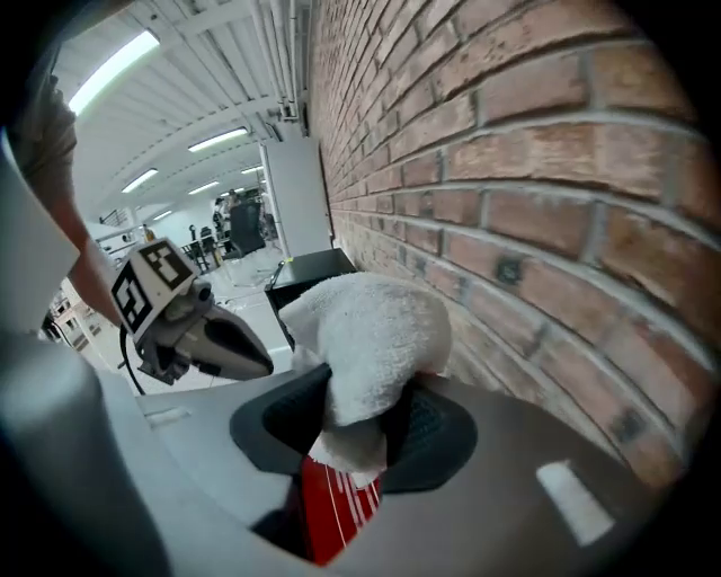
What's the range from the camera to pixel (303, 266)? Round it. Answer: 81 centimeters
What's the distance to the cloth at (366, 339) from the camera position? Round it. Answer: 8 centimeters
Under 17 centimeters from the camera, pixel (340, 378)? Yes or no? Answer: yes
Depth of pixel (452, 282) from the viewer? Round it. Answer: 25 centimeters
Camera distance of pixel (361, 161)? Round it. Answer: 51 centimeters
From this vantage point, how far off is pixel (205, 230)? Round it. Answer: 362 centimeters
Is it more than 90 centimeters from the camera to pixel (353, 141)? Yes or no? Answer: no
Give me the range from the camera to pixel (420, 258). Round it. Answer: 33 centimeters
